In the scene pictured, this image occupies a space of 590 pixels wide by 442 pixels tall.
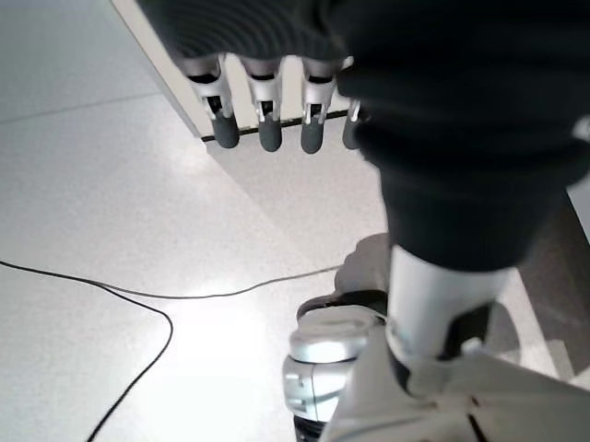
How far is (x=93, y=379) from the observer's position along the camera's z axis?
1.796ft

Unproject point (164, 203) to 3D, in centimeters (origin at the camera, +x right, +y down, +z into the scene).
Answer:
(-28.3, -9.3, 63.4)

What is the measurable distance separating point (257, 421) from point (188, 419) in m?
0.128

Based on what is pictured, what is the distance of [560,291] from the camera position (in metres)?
0.546

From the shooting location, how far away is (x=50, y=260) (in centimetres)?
61.2

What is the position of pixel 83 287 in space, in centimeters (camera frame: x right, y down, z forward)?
(-43.1, 8.9, 59.3)

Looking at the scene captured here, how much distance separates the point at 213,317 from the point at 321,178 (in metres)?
0.374

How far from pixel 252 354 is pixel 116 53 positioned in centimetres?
82.7

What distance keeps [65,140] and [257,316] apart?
2.067 ft

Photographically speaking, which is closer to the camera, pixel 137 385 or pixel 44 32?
pixel 137 385

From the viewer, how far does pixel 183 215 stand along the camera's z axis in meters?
0.624

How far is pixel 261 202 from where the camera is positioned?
24.60 inches

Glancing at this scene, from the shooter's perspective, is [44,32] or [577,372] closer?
[577,372]

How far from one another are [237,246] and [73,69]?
66.1cm

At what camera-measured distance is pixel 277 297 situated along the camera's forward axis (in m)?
0.571

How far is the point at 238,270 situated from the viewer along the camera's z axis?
589mm

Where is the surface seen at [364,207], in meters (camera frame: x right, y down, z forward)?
(0.157, -0.080, 0.606)

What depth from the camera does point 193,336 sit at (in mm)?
559

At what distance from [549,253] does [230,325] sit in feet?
2.110

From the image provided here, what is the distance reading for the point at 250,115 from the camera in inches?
24.15
